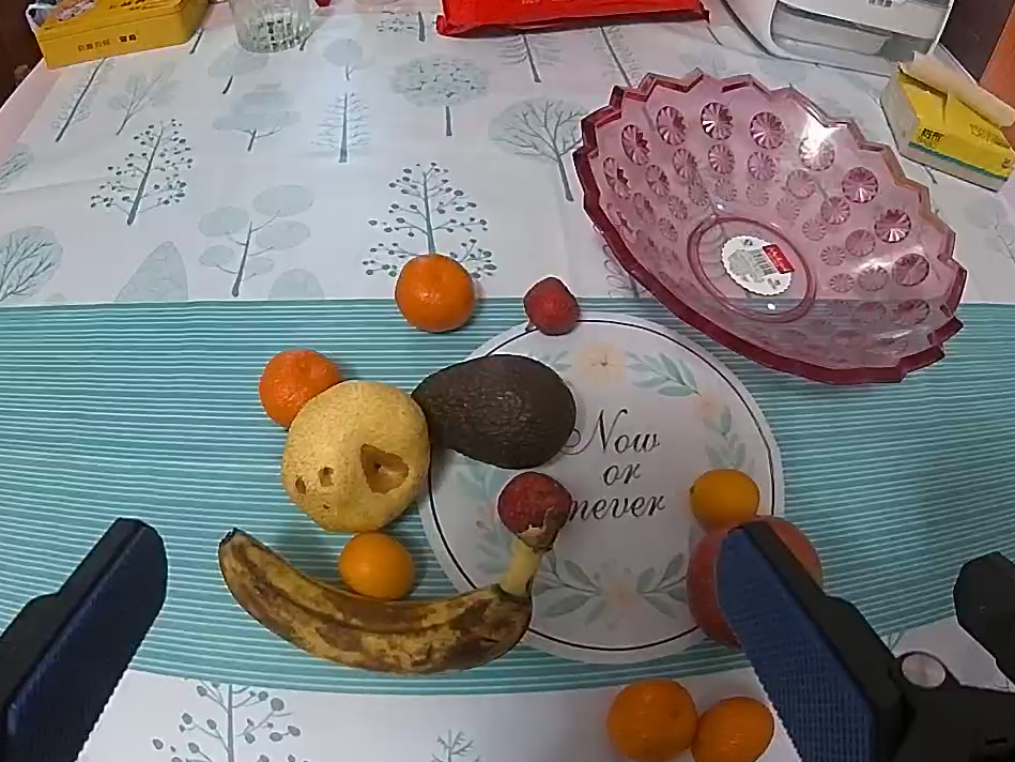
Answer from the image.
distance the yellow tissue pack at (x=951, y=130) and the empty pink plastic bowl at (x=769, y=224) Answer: ~266 mm
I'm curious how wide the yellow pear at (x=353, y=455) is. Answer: ~66 mm
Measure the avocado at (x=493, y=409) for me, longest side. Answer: ~78 mm
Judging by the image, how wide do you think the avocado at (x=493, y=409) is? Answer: ~53 mm
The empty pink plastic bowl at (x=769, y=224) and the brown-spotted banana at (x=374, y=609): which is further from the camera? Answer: The empty pink plastic bowl
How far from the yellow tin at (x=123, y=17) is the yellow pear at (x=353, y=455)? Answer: ~564 mm
